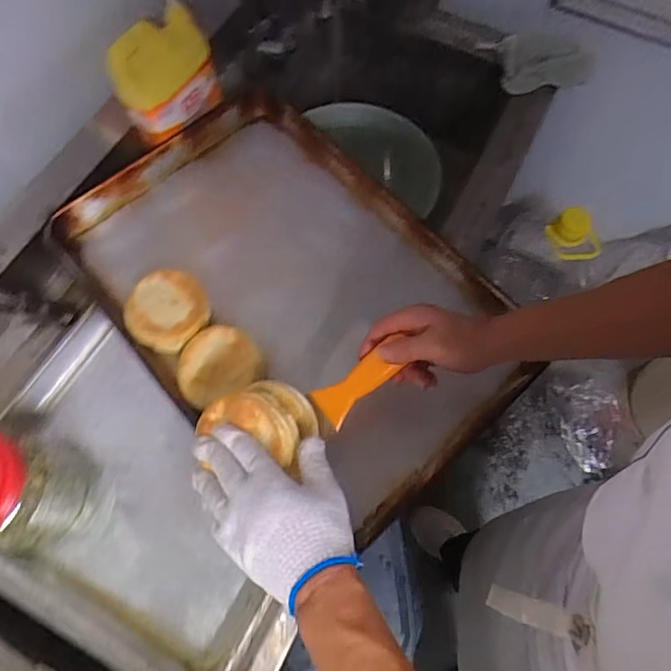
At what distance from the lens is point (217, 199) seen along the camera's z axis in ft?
2.424

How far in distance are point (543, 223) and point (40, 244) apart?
137.9cm

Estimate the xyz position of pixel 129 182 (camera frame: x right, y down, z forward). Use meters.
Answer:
(-0.301, -0.224, 0.729)

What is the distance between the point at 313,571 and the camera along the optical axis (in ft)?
1.288

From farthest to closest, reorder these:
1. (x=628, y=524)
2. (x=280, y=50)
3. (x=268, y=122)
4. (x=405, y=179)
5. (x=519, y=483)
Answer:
(x=519, y=483) → (x=405, y=179) → (x=280, y=50) → (x=268, y=122) → (x=628, y=524)

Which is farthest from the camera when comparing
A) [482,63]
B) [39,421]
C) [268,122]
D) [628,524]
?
[482,63]

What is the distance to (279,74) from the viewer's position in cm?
98.2

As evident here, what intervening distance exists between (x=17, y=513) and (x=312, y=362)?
364 millimetres

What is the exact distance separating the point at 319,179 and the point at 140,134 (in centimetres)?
26.8

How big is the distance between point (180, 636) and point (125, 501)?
0.178 metres

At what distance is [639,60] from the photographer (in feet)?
4.328

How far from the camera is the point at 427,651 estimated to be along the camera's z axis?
3.917ft

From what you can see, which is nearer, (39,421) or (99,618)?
(99,618)

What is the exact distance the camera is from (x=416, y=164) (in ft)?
4.142

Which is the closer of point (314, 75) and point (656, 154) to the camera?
point (314, 75)

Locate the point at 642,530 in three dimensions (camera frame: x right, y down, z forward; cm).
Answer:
(20.6, 13.1, 33.5)

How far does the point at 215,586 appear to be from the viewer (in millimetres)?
594

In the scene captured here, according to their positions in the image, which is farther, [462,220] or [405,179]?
[405,179]

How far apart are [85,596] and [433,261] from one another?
2.045 ft

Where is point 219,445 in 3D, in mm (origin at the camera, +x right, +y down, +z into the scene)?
(-115, 109, 494)

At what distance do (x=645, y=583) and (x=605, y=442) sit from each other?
135.9 cm

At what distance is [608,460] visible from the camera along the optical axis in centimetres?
150.8

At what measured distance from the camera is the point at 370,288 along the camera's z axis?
0.736m
